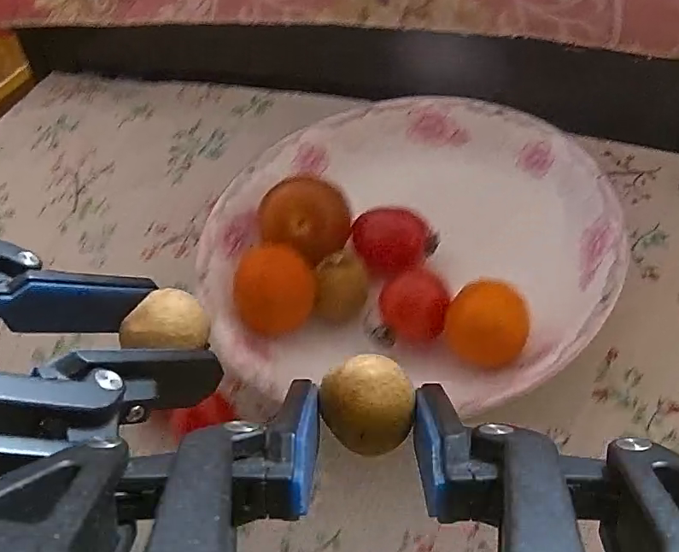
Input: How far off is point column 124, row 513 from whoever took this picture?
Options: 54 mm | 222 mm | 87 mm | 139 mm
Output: 87 mm
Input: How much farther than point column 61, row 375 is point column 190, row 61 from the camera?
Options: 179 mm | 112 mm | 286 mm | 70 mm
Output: 286 mm
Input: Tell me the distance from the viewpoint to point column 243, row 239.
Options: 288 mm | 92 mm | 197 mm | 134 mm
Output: 288 mm
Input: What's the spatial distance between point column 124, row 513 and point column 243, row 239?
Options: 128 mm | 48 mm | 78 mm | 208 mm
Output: 208 mm
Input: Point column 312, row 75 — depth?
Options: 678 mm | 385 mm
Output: 385 mm
